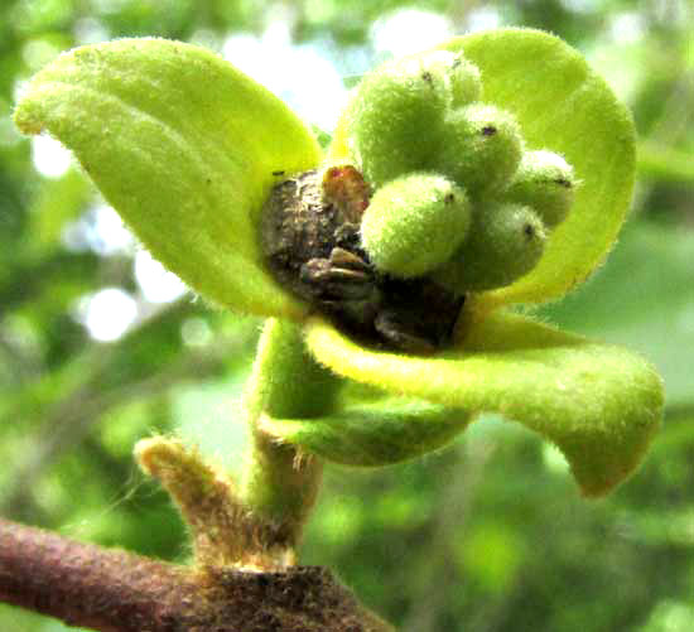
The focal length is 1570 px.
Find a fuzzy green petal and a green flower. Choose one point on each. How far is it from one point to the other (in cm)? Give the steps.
Fuzzy green petal: pixel (526, 389), depth ≈ 4.5 cm
Green flower: pixel (313, 367), depth ≈ 5.1 cm
Gap across the image ≈ 0.6 cm
Depth gap = 5.1 - 4.5 = 0.6 cm
Distance = √(gap across the image² + depth gap²) = √(0.6² + 0.6²) = 0.8 cm
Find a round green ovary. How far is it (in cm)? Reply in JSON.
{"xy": [399, 115], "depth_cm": 4.9}
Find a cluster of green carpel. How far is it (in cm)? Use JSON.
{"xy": [451, 177], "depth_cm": 4.9}
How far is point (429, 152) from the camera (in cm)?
5.0
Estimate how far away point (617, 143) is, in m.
0.054
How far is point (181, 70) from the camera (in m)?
0.051
